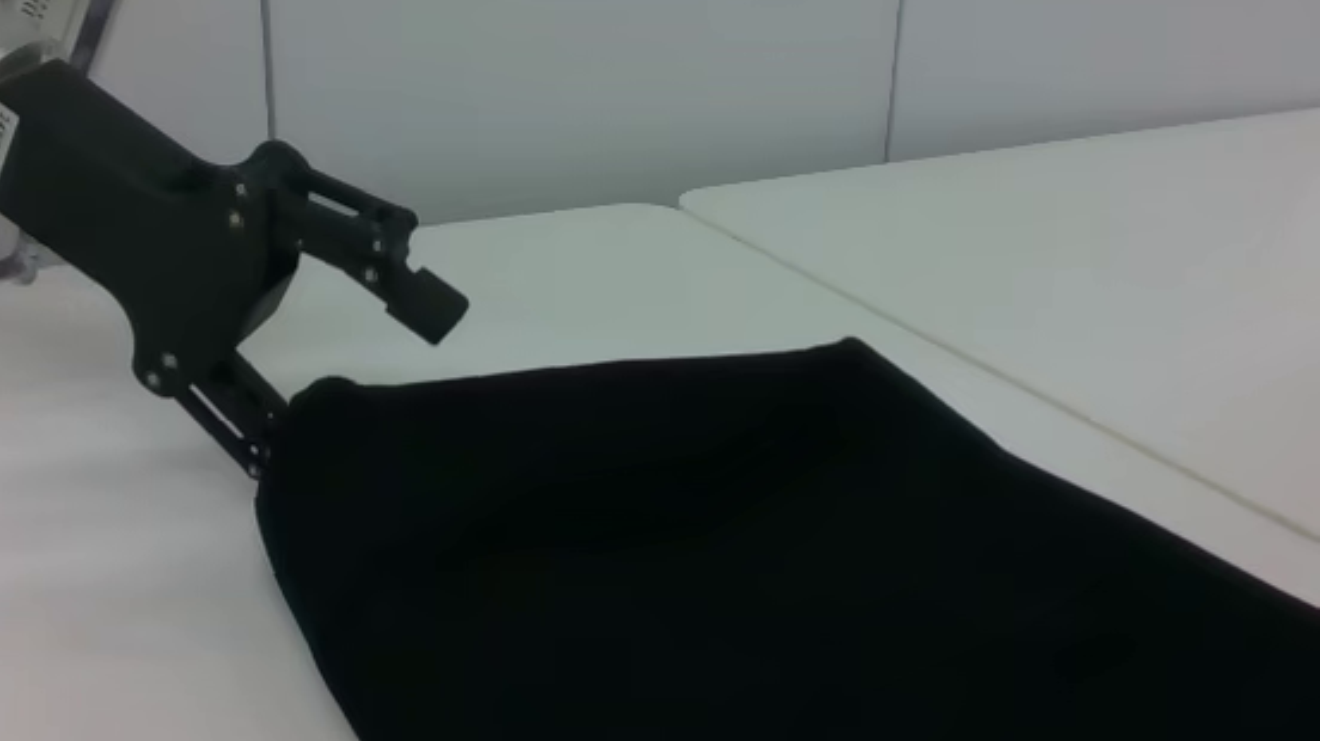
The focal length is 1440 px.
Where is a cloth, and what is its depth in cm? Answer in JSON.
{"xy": [732, 577], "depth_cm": 42.9}
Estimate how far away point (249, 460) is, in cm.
46.7
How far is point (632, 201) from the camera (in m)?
0.881
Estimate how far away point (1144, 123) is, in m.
1.014
